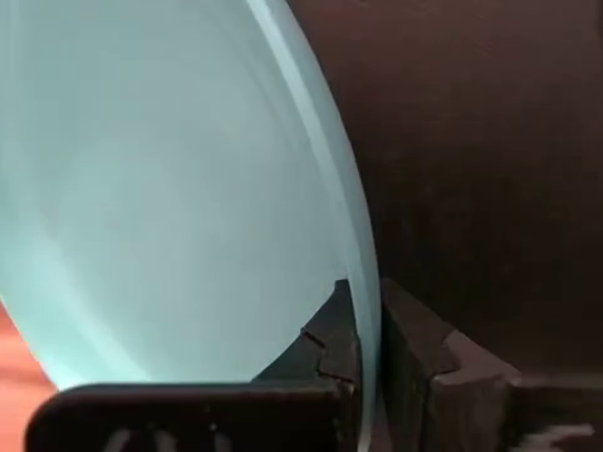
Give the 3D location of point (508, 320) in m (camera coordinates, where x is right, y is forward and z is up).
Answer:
(0.081, 0.154, -0.037)

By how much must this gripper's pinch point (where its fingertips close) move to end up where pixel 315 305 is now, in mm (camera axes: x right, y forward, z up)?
(-13, 15, -5)

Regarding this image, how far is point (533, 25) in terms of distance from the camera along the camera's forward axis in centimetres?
14.5

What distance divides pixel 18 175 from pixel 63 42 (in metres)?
0.069

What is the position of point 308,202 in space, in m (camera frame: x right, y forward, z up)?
(0.002, 0.117, 0.007)

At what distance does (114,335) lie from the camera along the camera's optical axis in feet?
0.616

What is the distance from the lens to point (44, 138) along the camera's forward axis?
0.179 m

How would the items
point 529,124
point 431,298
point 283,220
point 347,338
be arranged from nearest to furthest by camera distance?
point 347,338
point 283,220
point 529,124
point 431,298

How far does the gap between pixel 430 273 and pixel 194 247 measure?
0.097m

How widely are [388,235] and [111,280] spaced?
0.405ft

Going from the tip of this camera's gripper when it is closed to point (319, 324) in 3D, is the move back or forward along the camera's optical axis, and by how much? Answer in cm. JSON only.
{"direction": "back", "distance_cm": 3.1}

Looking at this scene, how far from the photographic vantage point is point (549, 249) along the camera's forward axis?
0.145 metres

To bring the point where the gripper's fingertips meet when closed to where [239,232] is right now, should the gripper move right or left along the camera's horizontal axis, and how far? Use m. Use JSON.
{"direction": "left", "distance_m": 0.038}

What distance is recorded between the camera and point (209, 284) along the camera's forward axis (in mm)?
152

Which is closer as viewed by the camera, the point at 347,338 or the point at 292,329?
the point at 347,338

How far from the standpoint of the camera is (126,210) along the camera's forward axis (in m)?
0.168

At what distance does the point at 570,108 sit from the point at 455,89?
4.3 cm

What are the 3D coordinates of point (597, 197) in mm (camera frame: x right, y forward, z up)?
(104, 136, 10)

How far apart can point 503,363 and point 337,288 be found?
0.143ft

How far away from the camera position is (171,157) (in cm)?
14.7

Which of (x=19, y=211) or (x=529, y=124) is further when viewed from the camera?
(x=19, y=211)

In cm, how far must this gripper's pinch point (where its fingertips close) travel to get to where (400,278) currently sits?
7.5

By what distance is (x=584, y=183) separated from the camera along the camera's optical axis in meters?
0.138

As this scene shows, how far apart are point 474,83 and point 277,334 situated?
0.402ft

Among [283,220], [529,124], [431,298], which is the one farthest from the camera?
[431,298]

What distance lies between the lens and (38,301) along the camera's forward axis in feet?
0.637
